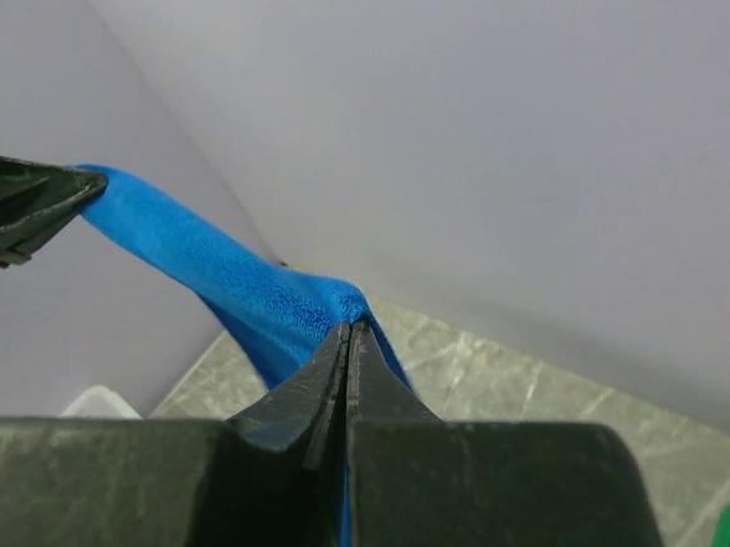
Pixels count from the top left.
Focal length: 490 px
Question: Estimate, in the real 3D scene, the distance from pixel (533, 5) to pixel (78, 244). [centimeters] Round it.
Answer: 71

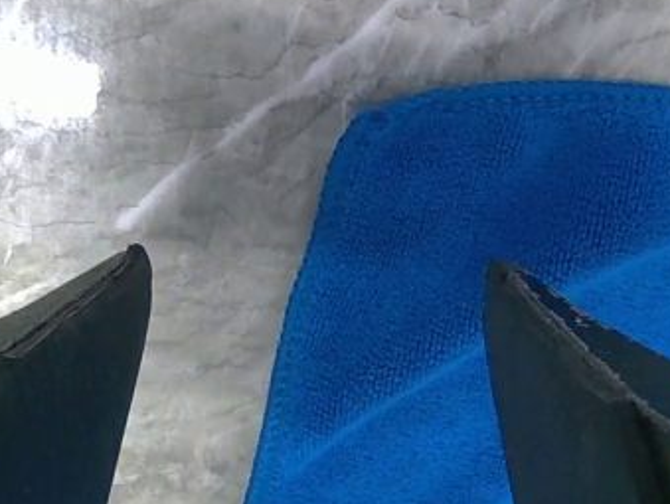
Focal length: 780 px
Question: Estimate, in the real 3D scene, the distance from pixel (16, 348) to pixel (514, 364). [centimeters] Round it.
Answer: 7

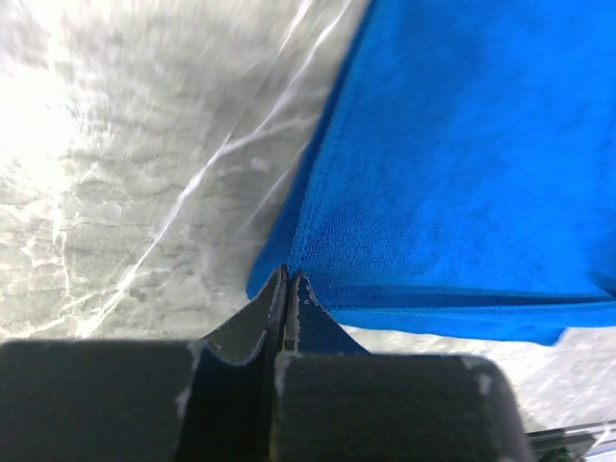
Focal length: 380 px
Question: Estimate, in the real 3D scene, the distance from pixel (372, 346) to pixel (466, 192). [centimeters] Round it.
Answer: 12

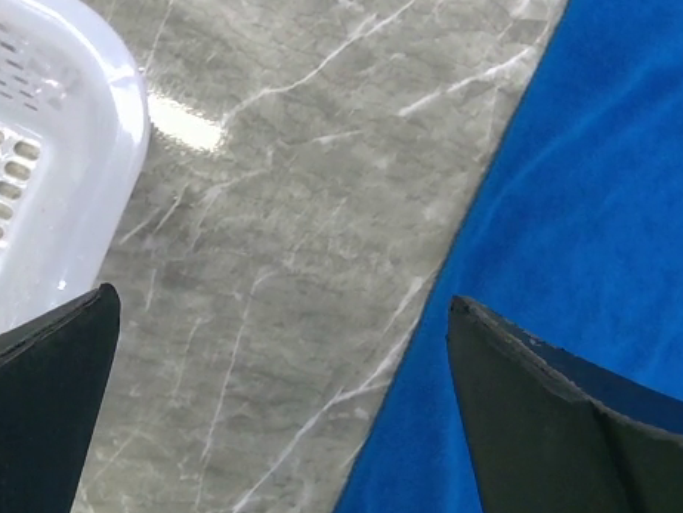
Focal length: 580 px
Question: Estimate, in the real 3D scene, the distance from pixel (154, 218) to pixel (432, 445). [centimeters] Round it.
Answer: 19

